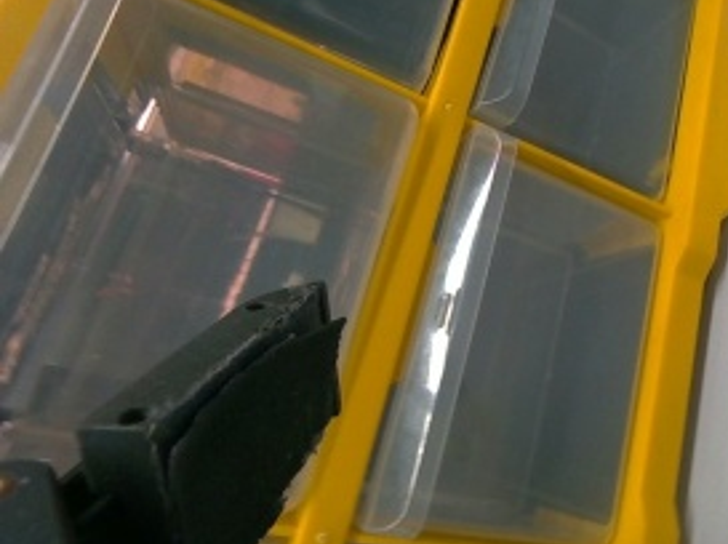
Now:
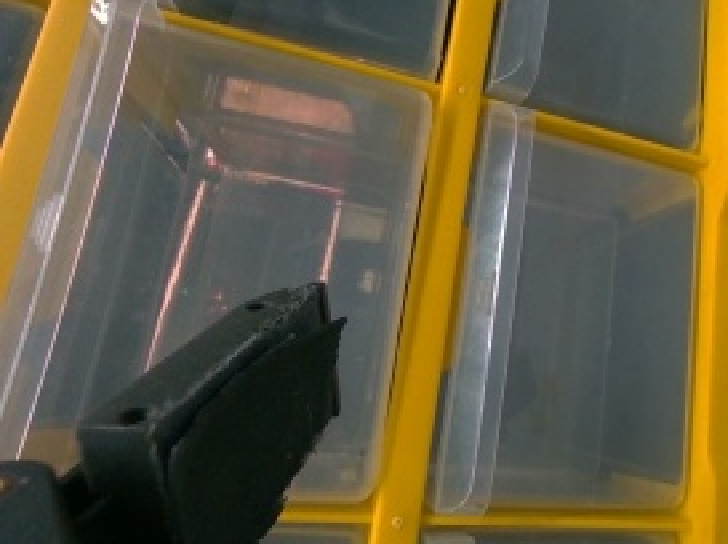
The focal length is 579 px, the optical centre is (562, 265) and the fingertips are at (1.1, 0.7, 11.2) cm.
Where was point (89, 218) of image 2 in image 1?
[38, 174]
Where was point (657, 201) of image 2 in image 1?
[616, 243]
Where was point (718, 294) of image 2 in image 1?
[666, 341]
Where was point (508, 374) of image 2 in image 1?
[458, 394]
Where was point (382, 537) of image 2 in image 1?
out of view
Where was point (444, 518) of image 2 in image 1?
[371, 538]
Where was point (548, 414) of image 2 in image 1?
[475, 442]
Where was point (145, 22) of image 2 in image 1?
out of view
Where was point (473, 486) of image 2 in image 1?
[408, 508]
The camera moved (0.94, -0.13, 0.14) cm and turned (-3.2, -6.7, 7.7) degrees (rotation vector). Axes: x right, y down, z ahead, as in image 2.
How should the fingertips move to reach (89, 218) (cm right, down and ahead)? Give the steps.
In image 1: (38, 174)
Lens distortion: small
Without the rotation = (38, 174) rotated by (3.2, 6.7, -7.7) degrees = (138, 212)
Shift in x = 138 - 89 = 49 px
Pixels from centre = 138 - 562 = -424 px
Depth = (focal length * move right - pixels from centre * move ahead) / shift = (579 * 0.94 - (-424) * 0.14) / 49 = (544.26 - (-59.36)) / 49 = 603.62 / 49 = 12.3 cm
Right of the camera ≈ -10.2 cm
Down from the camera ≈ -1.0 cm
From the fingertips = (right, down, depth) - fingertips = (-10.2, -1.0, 12.3) - (1.1, 0.7, 11.2) = (-11.3, -1.7, 1.1) cm
If I closed now, would that point be between the fingertips? no
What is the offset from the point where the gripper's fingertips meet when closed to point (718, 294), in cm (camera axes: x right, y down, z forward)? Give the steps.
In image 1: (666, 341)
Lens distortion: small
Without the rotation = (666, 341) rotated by (3.2, 6.7, -7.7) degrees = (744, 291)
Shift in x = 744 - 718 = 26 px
Pixels from centre = 744 - 562 = 182 px
Depth = (focal length * move right - pixels from centre * move ahead) / shift = (579 * 0.94 - 182 * 0.14) / 26 = (544.26 - 25.48) / 26 = 518.78 / 26 = 20.0 cm
Right of the camera = (x - centre x) * depth / focal length = (718 - 562) * 20.0 / 579 = 5.4 cm
Down from the camera = (y - centre y) * depth / focal length = (294 - 265) * 20.0 / 579 = 1.0 cm
From the fingertips = (right, down, depth) - fingertips = (5.4, 1.0, 20.0) - (1.1, 0.7, 11.2) = (4.3, 0.3, 8.8) cm
If I closed now, would that point be between the fingertips? no
